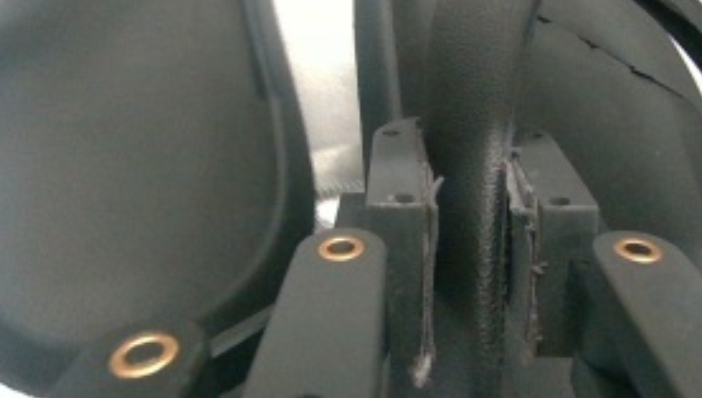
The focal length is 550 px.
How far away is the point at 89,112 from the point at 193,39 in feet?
0.119

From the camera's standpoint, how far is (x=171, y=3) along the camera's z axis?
0.176 m

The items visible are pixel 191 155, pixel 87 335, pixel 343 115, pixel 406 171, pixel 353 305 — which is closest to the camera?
pixel 353 305

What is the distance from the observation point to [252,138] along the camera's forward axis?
15.1 centimetres

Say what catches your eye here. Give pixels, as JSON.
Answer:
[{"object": "arched strap", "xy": [495, 62]}]

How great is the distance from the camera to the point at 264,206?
140 mm

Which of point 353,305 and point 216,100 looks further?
point 216,100

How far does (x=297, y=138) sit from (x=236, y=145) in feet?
0.052

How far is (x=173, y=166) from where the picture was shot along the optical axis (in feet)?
0.479

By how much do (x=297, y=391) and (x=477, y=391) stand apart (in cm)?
4.5

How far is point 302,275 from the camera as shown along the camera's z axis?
0.072 metres

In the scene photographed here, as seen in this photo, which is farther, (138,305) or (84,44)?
(84,44)

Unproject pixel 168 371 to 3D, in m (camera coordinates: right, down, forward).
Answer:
(-0.019, 0.018, 0.061)

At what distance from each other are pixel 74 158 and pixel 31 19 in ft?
0.173

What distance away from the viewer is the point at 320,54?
8.30 inches

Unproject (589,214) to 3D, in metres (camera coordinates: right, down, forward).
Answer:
(0.035, 0.002, 0.076)

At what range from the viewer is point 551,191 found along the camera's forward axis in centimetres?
8.1

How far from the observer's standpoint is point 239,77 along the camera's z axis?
0.161 meters
